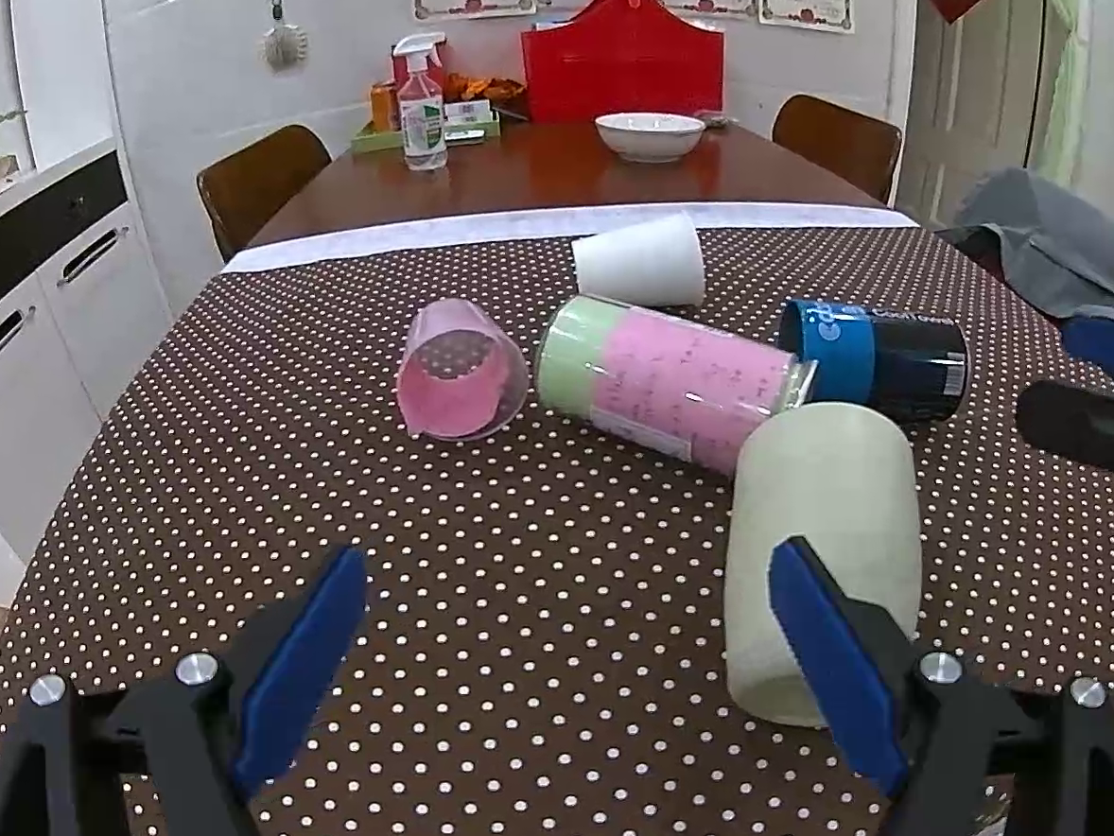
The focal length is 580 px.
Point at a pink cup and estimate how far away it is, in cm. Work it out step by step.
Location: (462, 380)
Edges: (401, 364), (528, 376)
Apparent span = √((528 − 401)² + (376 − 364)²) = 128 px
True span ≈ 6.8 cm
Distance = focal length × true span ÷ apparent span = 580 × 6.8 ÷ 128 = 30.8 cm
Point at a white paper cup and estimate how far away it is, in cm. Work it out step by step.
Location: (646, 265)
Edges: (576, 274), (701, 257)
Apparent span = √((701 − 576)² + (274 − 257)²) = 126 px
True span ≈ 9.0 cm
Distance = focal length × true span ÷ apparent span = 580 × 9.0 ÷ 126 = 41.4 cm
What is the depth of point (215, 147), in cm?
119.5
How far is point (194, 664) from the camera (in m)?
0.065
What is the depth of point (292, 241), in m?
0.612
